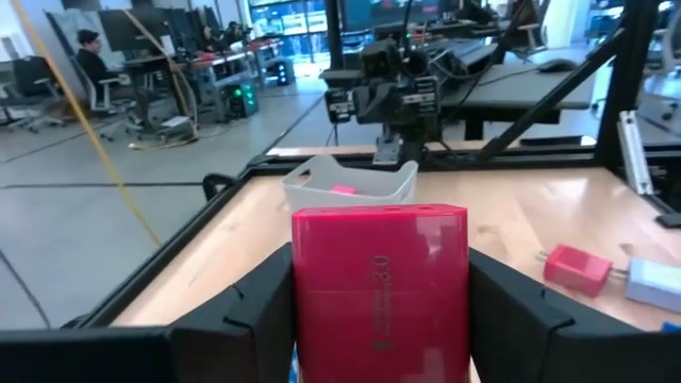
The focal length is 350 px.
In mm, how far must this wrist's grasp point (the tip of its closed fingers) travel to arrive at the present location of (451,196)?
542

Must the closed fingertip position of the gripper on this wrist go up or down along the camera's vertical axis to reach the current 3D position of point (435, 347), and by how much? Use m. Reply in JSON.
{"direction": "down", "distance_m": 0.018}

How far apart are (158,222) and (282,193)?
195.5cm

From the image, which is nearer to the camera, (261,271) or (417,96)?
(261,271)

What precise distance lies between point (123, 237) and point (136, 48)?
2500 mm

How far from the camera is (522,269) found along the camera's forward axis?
0.434m

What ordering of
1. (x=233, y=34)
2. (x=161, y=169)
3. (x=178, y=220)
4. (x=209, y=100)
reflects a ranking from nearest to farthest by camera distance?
(x=178, y=220)
(x=161, y=169)
(x=209, y=100)
(x=233, y=34)

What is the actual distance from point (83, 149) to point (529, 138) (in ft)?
15.817

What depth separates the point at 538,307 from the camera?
0.214 ft

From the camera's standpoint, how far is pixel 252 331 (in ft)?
0.201

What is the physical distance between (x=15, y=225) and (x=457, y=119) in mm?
3103

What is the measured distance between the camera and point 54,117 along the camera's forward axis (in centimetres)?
496.7

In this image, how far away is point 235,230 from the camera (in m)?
0.590

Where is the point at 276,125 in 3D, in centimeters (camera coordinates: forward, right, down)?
(414.4, -80.9, -84.1)

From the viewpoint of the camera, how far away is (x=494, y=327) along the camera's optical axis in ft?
0.258

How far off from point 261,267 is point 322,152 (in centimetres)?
79.4

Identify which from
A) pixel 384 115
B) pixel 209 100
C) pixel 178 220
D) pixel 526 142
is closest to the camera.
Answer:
pixel 384 115

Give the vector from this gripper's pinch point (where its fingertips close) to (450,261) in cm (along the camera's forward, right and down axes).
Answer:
(-2.6, 1.6, -0.3)

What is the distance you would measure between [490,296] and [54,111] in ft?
21.588

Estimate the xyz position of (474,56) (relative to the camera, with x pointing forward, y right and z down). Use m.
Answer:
(1.133, 0.432, -0.457)

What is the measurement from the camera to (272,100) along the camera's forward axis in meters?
5.239

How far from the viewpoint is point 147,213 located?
95.95 inches

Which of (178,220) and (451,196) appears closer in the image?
(451,196)

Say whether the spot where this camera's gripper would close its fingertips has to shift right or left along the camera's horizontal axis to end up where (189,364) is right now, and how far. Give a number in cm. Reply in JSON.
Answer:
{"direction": "left", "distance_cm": 2.9}

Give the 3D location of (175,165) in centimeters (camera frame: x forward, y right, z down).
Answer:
(325.1, -159.6, -27.9)

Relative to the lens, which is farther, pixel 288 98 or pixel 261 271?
pixel 288 98

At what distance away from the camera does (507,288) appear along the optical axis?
0.242ft
